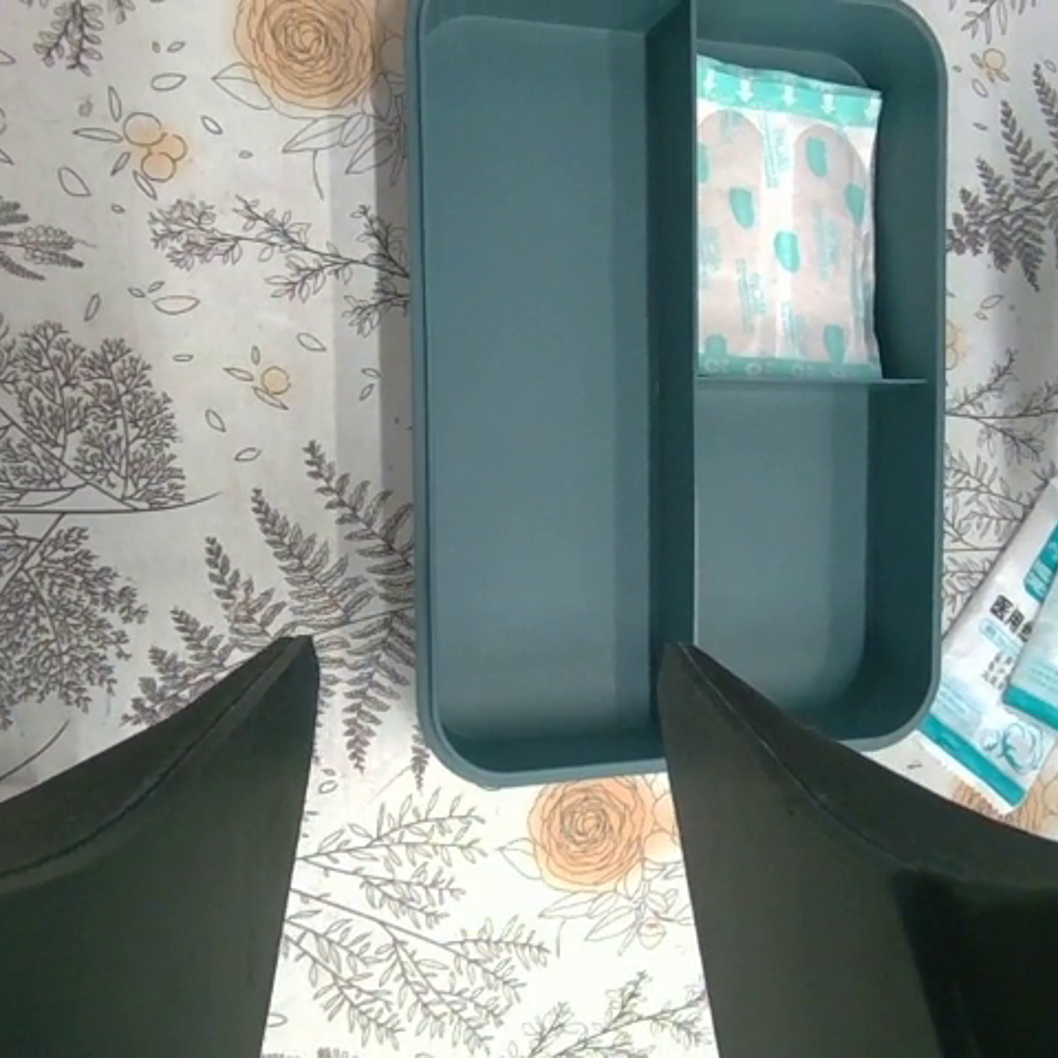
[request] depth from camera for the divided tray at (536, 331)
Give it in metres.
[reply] Roughly 0.273 m.
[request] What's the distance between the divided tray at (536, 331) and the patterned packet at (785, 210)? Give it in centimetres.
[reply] Straight line: 8.6 cm.
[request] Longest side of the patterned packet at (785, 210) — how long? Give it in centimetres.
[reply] Looks like 9.2 cm.
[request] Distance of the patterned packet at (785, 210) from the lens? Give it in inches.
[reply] The camera is 11.2 in from the patterned packet at (785, 210).
